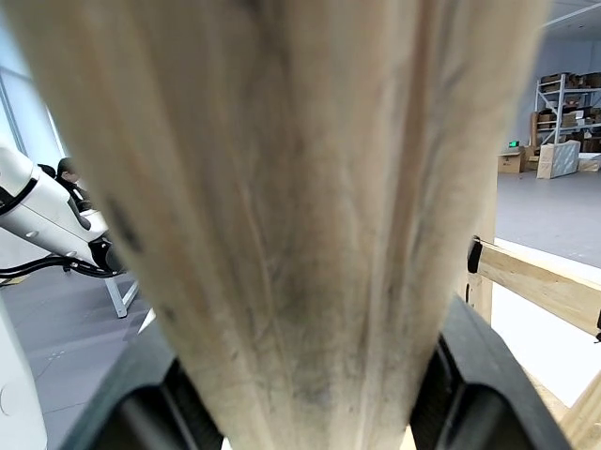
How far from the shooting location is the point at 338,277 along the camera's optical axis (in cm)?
5.0

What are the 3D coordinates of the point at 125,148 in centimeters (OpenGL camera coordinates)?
(-2.5, 1.3, -4.0)

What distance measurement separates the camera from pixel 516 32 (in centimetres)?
3.7

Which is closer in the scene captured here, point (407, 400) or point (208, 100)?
point (208, 100)

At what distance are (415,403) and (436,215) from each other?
46 millimetres

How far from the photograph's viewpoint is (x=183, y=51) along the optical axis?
0.036 m

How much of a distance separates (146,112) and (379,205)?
36mm

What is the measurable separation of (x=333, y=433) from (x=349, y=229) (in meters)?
0.052

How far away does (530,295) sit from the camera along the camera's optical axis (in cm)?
20.7

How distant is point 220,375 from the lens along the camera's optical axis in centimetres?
5.9

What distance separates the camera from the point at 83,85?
0.036 metres

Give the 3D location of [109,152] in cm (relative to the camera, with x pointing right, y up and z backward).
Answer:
(-2.8, 1.2, -4.0)

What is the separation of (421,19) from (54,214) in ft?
1.290

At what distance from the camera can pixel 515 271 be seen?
216 mm

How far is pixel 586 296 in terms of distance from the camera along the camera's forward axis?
0.175 m

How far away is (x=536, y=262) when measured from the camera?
205 millimetres

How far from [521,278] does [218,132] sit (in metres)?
0.247

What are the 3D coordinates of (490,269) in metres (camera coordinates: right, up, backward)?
(0.149, -0.024, -0.235)

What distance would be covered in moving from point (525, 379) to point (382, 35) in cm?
6.2

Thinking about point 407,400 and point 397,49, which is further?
point 407,400
